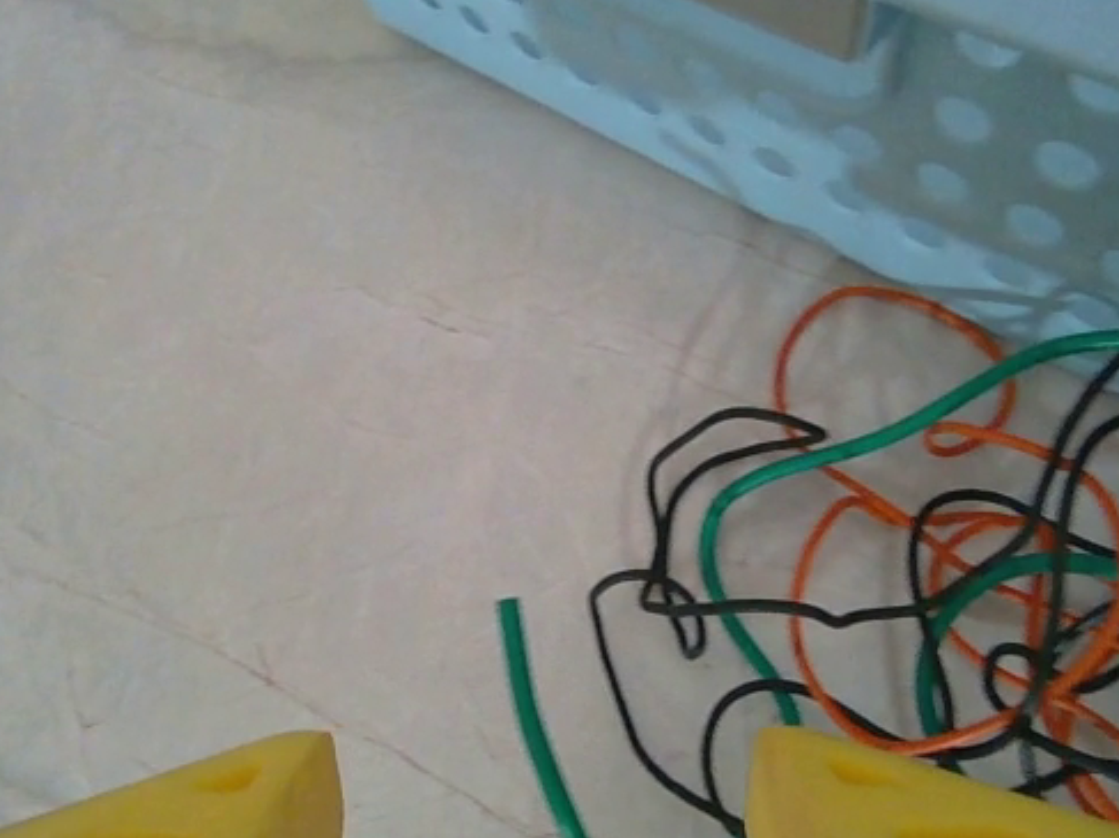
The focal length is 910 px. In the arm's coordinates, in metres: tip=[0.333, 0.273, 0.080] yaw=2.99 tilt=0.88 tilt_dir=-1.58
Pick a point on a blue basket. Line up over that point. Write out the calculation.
Blue basket: pixel (1055, 180)
Where the gripper would land: (607, 798)
Gap right in the picture ≈ 0.070 m
Gap up in the picture ≈ 0.074 m
Picture right, in the arm's axes = (cos(yaw), sin(yaw)) = (cos(2.99), sin(2.99)) = (-0.989, 0.151)
Picture up, in the arm's axes = (-sin(yaw), cos(yaw)) = (-0.151, -0.989)
Move = gap right · picture right + gap up · picture up = 0.070 · (-0.989, 0.151) + 0.074 · (-0.151, -0.989) = (-0.080, -0.063) m
Goal = tip + move = (0.333, 0.273) + (-0.080, -0.063) = (0.253, 0.210) m
Distance to move = √((-0.080)² + (-0.063)²) = 0.102 m
Lined up before moving (within 0.02 m)? 0.102 ≥ 0.02, so no
